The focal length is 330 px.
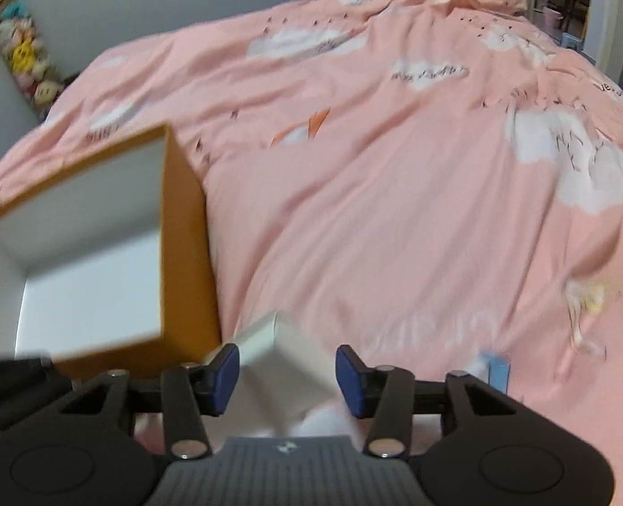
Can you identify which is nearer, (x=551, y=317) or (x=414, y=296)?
(x=551, y=317)

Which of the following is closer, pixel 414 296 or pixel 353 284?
pixel 414 296

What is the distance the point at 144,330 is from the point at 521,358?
0.31 m

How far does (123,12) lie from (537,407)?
2229 millimetres

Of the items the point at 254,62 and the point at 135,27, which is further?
the point at 135,27

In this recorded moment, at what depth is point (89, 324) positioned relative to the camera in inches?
11.98

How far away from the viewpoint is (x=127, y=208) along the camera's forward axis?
35.0 cm

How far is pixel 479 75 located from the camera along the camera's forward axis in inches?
18.96

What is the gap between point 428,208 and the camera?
0.781 feet

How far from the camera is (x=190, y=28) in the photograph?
0.58m

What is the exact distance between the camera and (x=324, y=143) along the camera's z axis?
342mm

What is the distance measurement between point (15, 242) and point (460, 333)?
49.7cm

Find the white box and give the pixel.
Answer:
[290,374]

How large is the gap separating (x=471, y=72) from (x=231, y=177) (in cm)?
47.0

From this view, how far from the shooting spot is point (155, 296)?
12.42 inches

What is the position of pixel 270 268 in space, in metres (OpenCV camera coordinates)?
(-0.032, 0.012, 0.263)

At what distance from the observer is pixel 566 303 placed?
14.9cm

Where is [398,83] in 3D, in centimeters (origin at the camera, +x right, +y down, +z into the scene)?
(14.3, -27.4, 48.3)
